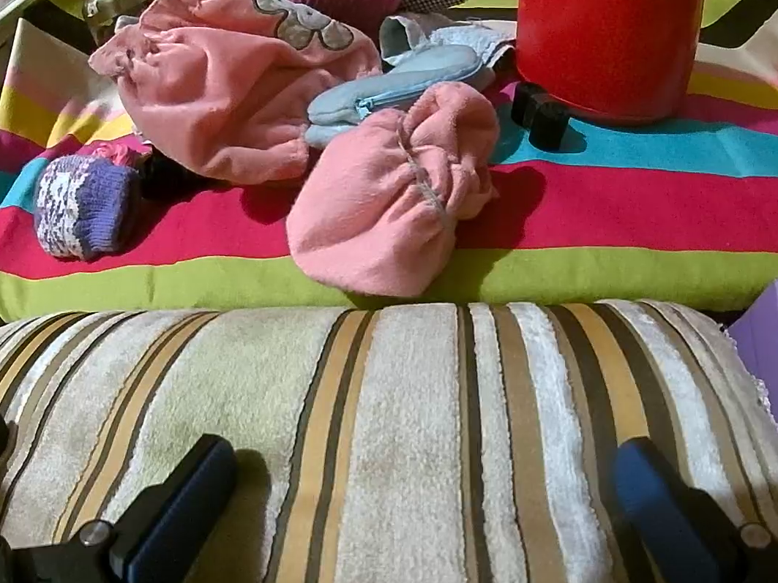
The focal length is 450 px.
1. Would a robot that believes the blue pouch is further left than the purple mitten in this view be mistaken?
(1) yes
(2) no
1
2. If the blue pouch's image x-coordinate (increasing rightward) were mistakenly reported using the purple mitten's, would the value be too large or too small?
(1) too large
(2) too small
2
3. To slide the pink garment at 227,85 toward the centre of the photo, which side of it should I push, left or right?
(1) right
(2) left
2
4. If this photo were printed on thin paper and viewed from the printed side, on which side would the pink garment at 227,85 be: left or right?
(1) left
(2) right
1
